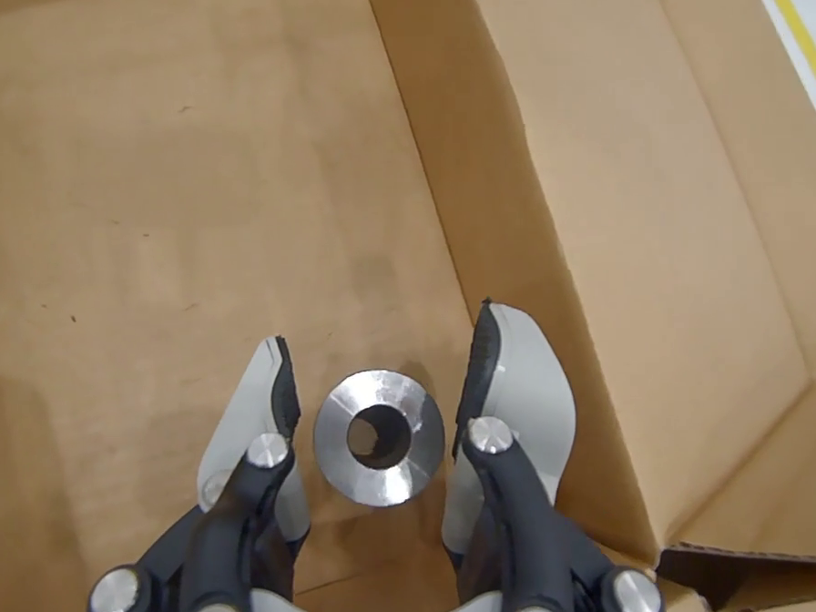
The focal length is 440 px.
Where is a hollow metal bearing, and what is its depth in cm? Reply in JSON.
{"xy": [377, 482], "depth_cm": 12.0}
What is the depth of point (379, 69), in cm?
19.8
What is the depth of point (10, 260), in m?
0.164
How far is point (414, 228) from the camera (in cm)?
19.0
